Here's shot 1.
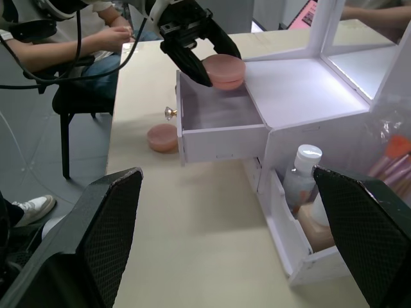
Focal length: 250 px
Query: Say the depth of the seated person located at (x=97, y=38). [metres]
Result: 0.930
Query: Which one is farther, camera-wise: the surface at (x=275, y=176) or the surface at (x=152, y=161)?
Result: surface at (x=152, y=161)
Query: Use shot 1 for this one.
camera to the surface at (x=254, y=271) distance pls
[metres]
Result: 0.274
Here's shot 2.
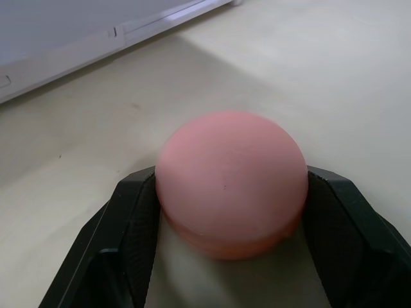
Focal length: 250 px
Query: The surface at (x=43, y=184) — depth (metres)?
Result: 0.098
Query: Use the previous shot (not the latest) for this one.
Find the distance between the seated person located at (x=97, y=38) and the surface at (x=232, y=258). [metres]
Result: 0.947
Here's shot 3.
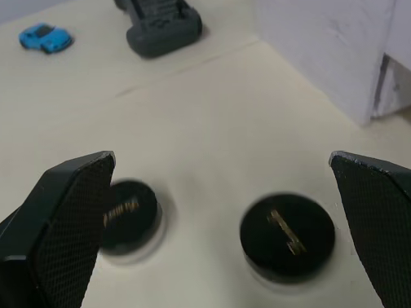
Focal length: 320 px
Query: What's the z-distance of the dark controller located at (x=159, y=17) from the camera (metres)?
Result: 0.383
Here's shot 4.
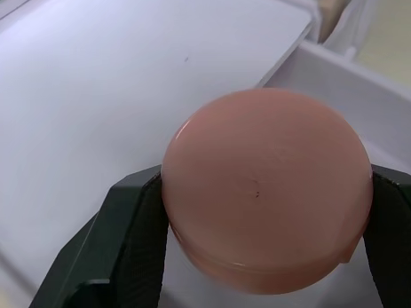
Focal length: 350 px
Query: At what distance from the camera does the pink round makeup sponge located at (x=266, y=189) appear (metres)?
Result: 0.077
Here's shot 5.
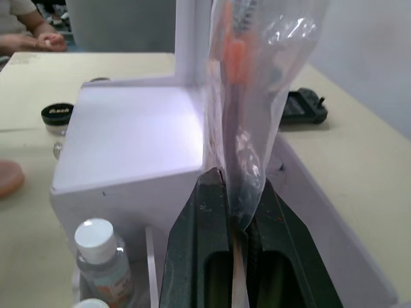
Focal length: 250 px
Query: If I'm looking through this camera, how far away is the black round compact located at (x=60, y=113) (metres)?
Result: 0.397
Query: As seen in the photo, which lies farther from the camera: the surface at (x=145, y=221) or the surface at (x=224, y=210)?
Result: surface at (x=145, y=221)
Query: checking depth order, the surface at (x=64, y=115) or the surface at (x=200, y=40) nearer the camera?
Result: surface at (x=200, y=40)
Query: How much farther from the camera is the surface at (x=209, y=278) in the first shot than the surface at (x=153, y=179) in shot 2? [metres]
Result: 0.189
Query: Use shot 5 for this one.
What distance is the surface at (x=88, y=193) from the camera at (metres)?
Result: 0.175
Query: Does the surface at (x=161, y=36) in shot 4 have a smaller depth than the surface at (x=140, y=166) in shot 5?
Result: Yes.
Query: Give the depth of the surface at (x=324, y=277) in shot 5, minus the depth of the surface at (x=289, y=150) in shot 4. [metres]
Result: -0.027
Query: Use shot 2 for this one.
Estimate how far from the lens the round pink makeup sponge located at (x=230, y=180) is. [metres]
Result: 0.076
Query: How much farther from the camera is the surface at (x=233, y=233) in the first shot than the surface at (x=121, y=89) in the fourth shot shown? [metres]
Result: 0.162
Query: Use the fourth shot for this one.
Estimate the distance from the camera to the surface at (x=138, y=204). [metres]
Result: 0.073
